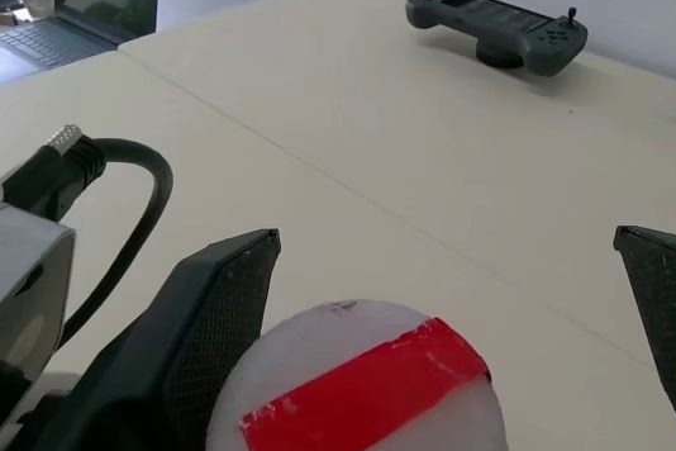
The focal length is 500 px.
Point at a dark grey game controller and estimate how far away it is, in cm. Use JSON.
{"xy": [515, 36], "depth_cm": 51.6}
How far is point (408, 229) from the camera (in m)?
0.368
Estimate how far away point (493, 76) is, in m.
0.563
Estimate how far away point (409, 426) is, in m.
0.060
